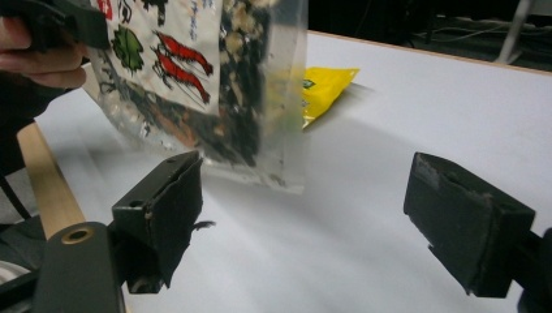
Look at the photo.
Operator: Pick the nearer of the bag @ (208, 78) and the point at (357, 88).
Robot: the bag @ (208, 78)
Operator: Given the point at (353, 124) and the point at (287, 236), return the one closer to the camera.
Robot: the point at (287, 236)
Operator: What's the distance to the point at (362, 189) from the camera position, in metres?
Robot: 0.269 meters
Operator: What's the distance to the point at (130, 34) from the camera position, in metres?
Robot: 0.156 meters
Operator: Which of the point at (253, 196) and the point at (177, 111) is at the greater distance from the camera?
Robot: the point at (253, 196)
